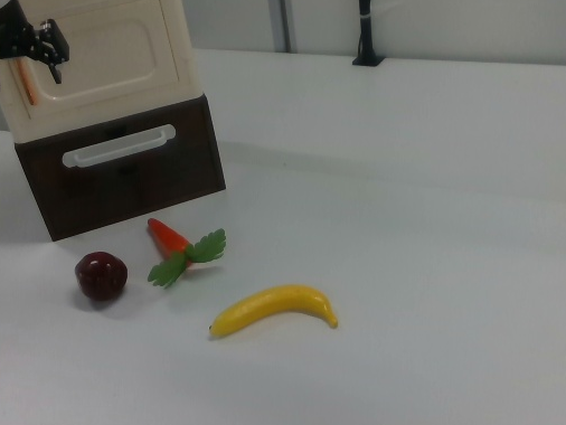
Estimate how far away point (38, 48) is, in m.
0.973
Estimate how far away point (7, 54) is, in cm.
96.3
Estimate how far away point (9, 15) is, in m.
0.891
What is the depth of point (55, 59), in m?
0.990
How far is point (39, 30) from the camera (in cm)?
94.6
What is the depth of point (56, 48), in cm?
96.8
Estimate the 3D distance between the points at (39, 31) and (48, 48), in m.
0.046
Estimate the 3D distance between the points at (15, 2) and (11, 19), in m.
0.022
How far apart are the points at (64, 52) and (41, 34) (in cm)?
4.0
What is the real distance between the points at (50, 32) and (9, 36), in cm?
5.6
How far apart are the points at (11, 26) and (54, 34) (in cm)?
6.2
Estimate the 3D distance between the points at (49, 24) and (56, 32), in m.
0.019
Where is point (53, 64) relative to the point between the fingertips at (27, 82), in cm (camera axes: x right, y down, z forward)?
5.2, -2.0, -3.8
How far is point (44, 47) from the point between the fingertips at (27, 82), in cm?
7.2
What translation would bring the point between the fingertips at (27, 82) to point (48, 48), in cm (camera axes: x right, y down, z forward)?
4.6, -4.2, -3.8
